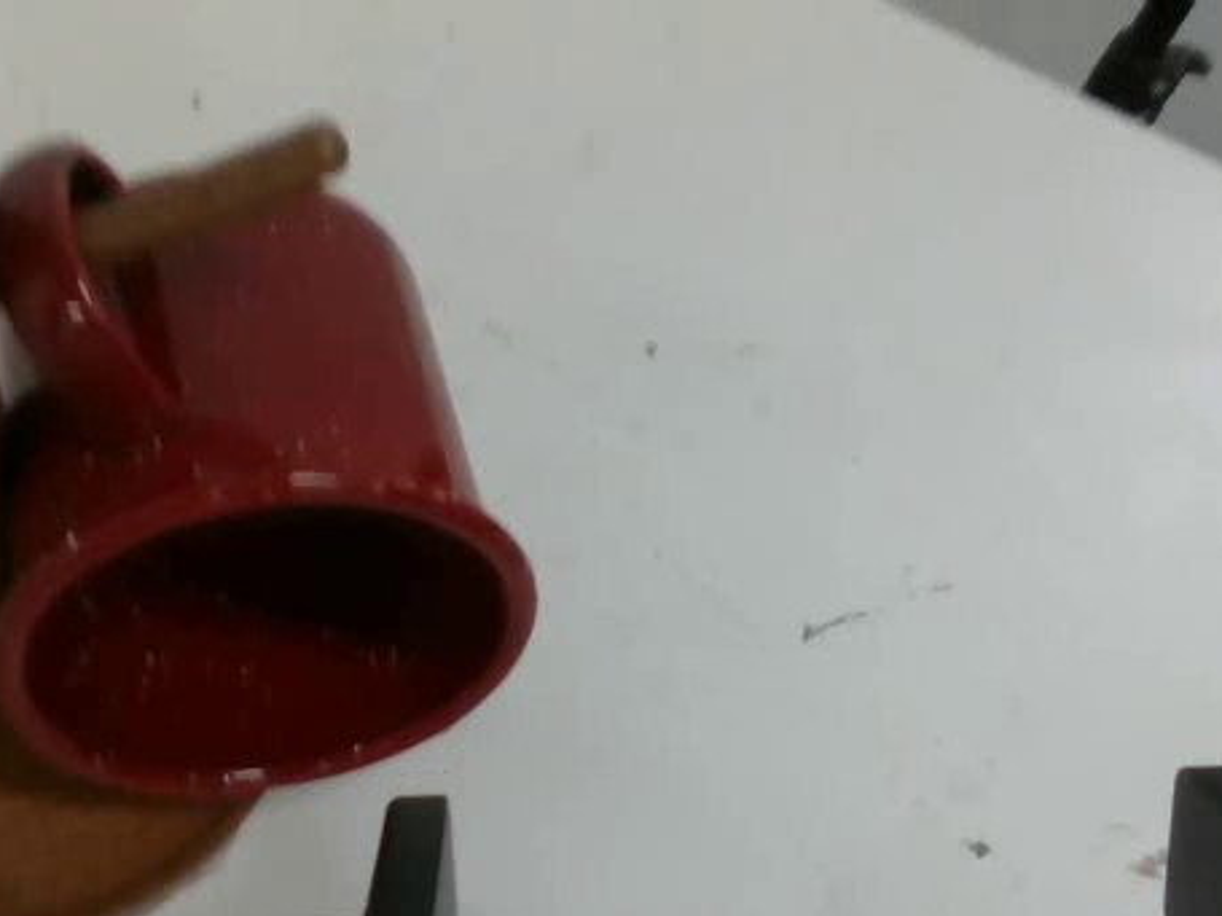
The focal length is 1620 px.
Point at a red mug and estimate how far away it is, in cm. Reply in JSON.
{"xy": [269, 589], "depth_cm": 35.2}
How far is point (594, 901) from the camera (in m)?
0.38
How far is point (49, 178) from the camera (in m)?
0.26
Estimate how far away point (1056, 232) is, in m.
0.53
